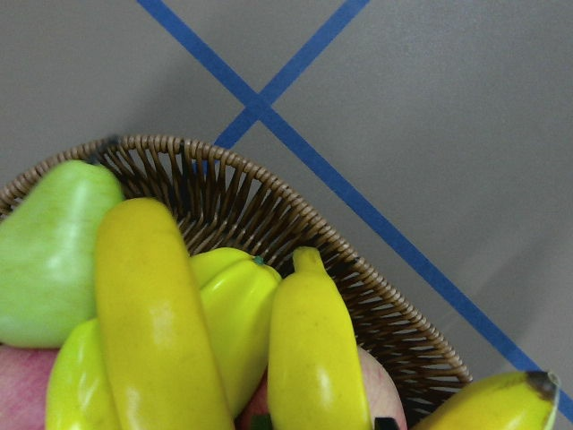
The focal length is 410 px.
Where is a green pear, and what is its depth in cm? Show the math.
Pixel: (48, 233)
Endpoints: (28, 346), (74, 160)
Size in pixels = √((74 - 28)² + (346 - 160)²) = 192 px
True size ≈ 8.3 cm
Depth = focal length · true size / size in pixels = 410 · 8.3 / 192 = 17.7 cm
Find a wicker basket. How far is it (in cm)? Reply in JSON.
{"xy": [226, 199], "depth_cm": 22.1}
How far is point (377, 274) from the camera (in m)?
0.203
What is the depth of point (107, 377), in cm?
14.8
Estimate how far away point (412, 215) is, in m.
0.243
